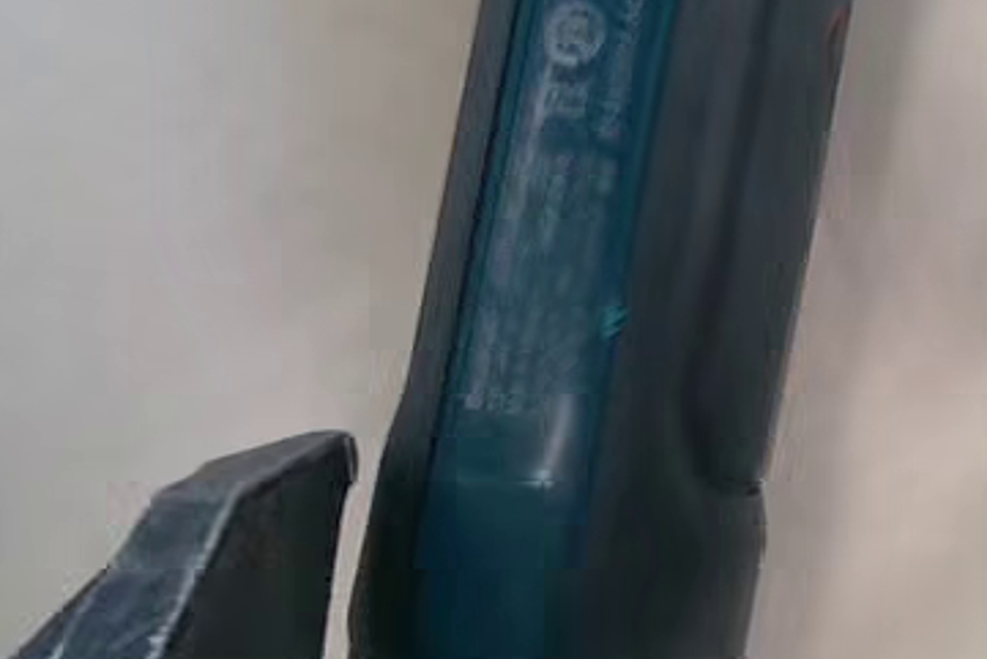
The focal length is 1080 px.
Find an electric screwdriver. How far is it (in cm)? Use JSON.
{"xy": [567, 515], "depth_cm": 8.2}
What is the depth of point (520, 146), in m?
0.083
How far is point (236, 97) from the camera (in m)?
0.130
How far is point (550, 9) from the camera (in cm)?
8.3
